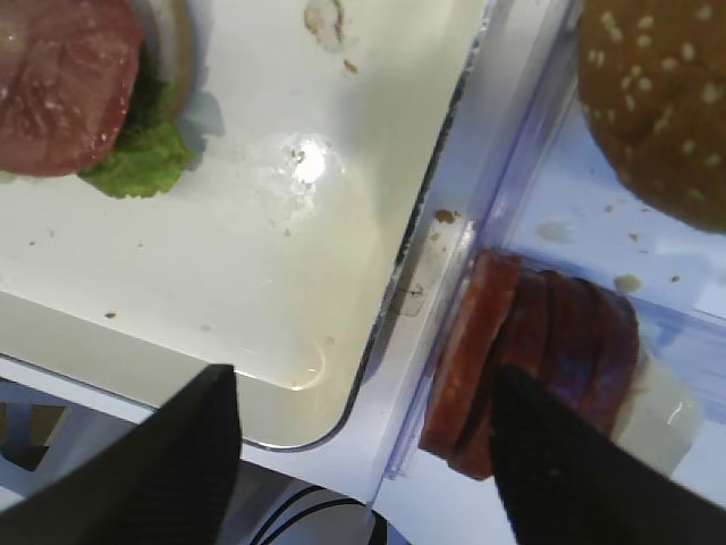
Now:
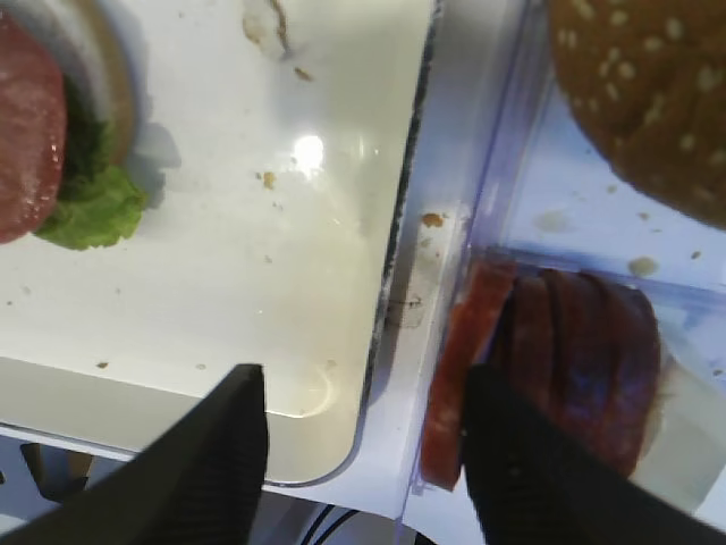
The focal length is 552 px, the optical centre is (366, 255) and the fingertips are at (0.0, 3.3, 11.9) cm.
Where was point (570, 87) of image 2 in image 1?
[591, 101]
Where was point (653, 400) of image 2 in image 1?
[627, 393]
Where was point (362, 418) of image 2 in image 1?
[355, 390]
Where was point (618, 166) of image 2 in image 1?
[625, 173]
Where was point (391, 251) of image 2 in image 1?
[409, 234]
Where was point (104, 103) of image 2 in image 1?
[169, 65]
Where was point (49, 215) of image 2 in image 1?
[103, 157]
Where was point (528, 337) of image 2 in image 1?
[525, 320]
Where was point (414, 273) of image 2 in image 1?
[420, 264]
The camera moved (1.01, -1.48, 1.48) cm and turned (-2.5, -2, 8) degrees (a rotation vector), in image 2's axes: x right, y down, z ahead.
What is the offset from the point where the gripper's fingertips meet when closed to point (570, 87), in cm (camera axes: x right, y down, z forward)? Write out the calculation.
Match in image 1: (591, 101)
Lens distortion: small
With the camera's turn undone = (591, 101) rotated by (2.5, 2, -8) degrees = (591, 40)
Disparity in y = 40 - 87 = -47 px
Pixels from centre = 40 - 255 = -215 px
Depth = (focal length * move down - pixels from centre * move ahead) / disparity = (552 * (-1.48) - (-215) * 1.48) / (-47) = (-816.96 - (-318.2)) / (-47) = -498.76 / (-47) = 10.6 cm
Right of the camera = (x - centre x) * depth / focal length = (570 - 366) * 10.6 / 552 = 3.9 cm
Down from the camera = (y - centre y) * depth / focal length = (87 - 255) * 10.6 / 552 = -3.2 cm
Offset = (right, down, depth) - fingertips = (3.9, -3.2, 10.6) - (0.0, 3.3, 11.9) = (3.9, -6.5, -1.3) cm
Would the fingertips close on that exact spot? no
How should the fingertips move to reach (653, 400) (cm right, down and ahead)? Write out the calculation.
Match in image 1: (627, 393)
Lens distortion: small
With the camera's turn undone = (627, 393) rotated by (2.5, 2, -8) degrees = (664, 331)
Disparity in y = 331 - 400 = -69 px
Pixels from centre = 331 - 255 = 76 px
Depth = (focal length * move down - pixels from centre * move ahead) / disparity = (552 * (-1.48) - 76 * 1.48) / (-69) = (-816.96 - 112.48) / (-69) = -929.44 / (-69) = 13.5 cm
Right of the camera = (x - centre x) * depth / focal length = (653 - 366) * 13.5 / 552 = 7.0 cm
Down from the camera = (y - centre y) * depth / focal length = (400 - 255) * 13.5 / 552 = 3.5 cm
Offset = (right, down, depth) - fingertips = (7.0, 3.5, 13.5) - (0.0, 3.3, 11.9) = (7.0, 0.2, 1.6) cm
Would the fingertips close on that exact spot? no
